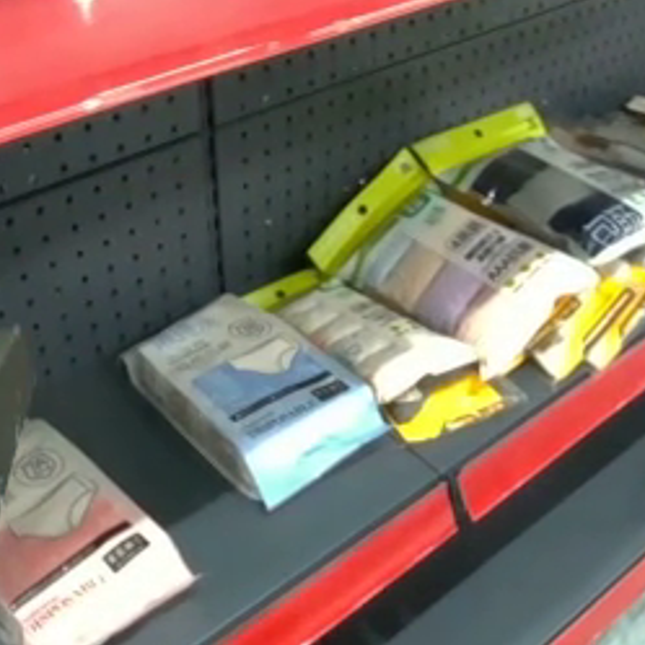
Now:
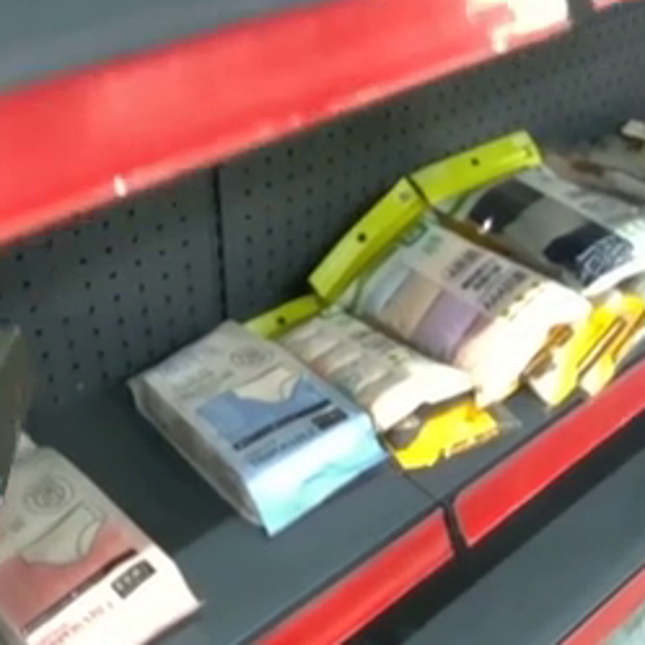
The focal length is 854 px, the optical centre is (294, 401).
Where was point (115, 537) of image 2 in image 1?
[107, 509]
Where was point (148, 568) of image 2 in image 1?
[142, 541]
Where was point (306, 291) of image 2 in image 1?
[306, 265]
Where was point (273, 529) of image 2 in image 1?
[271, 503]
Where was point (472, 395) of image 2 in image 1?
[476, 367]
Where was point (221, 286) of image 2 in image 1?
[218, 257]
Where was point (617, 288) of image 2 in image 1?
[625, 259]
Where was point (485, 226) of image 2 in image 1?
[489, 197]
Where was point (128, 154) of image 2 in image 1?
[107, 68]
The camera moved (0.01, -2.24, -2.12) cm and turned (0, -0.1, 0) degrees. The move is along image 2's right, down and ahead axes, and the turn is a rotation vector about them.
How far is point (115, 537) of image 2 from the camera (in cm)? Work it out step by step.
Match in image 1: (107, 509)
Lens distortion: small
Without the rotation = (107, 509) rotated by (0, 0.1, 0) degrees = (109, 509)
Disparity in y = 509 - 537 = -28 px
Pixels from centre = 509 - 401 = 108 px
Depth = (focal length × move down - pixels from centre × move ahead) / disparity = (854 × (-2.24) - 108 × (-2.12)) / (-28) = (-1912.96 - (-228.96)) / (-28) = -1684 / (-28) = 60.1 cm
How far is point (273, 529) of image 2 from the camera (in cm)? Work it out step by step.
Match in image 1: (271, 503)
Lens distortion: small
Without the rotation = (271, 503) rotated by (0, 0.1, 0) degrees = (272, 503)
Disparity in y = 503 - 529 = -26 px
Pixels from centre = 503 - 401 = 102 px
Depth = (focal length × move down - pixels from centre × move ahead) / disparity = (854 × (-2.24) - 102 × (-2.12)) / (-26) = (-1912.96 - (-216.24)) / (-26) = -1696.72 / (-26) = 65.3 cm
